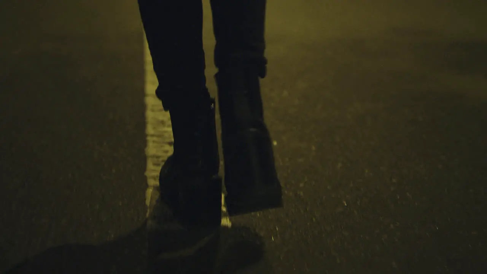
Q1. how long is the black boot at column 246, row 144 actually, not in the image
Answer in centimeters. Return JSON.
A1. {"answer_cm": 24.9}

